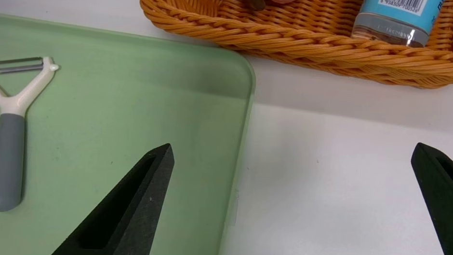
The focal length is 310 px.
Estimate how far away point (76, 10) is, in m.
0.317
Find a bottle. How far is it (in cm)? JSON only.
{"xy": [398, 14], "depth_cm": 22.7}
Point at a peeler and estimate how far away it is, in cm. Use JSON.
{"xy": [4, 186], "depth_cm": 26.0}
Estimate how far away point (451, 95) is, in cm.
29.3
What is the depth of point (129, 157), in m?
0.282
